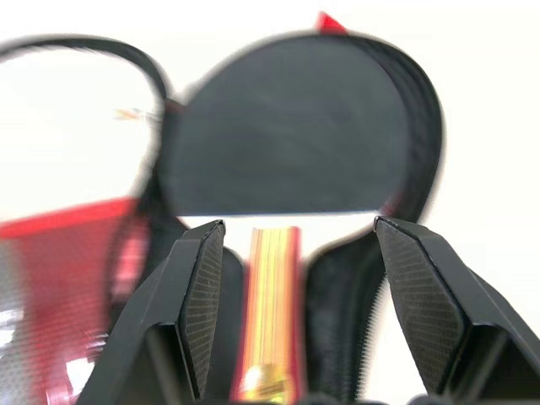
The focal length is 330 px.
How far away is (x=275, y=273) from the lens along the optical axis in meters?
0.161

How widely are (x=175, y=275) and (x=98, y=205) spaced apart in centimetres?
17.5

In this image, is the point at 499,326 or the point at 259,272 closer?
the point at 499,326

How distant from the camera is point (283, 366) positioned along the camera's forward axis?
14.1 cm

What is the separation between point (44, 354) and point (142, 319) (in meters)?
0.170

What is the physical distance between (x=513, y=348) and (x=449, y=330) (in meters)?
0.010

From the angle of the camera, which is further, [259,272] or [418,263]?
[259,272]

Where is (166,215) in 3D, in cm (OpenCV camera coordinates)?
(-6.0, 0.8, 20.1)

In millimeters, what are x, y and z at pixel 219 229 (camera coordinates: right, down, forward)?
(-14, 8, 99)

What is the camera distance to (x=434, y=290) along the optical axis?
0.231 feet

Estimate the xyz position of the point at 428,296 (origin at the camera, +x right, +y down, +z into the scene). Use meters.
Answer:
(0.036, 0.021, 0.073)

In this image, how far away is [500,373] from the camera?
0.198 feet

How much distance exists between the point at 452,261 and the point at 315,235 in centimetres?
10.2

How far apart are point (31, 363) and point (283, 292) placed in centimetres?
14.7

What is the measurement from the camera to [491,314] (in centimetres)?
6.1

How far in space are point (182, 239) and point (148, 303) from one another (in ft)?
0.070

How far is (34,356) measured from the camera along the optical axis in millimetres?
184

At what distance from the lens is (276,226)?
0.587 feet

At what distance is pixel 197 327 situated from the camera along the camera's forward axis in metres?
0.071

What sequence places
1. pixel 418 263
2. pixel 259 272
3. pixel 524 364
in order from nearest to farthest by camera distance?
pixel 524 364, pixel 418 263, pixel 259 272

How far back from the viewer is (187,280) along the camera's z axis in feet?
0.229

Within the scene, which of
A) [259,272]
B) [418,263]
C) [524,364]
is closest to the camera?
[524,364]

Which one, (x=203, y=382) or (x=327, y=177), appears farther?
(x=327, y=177)
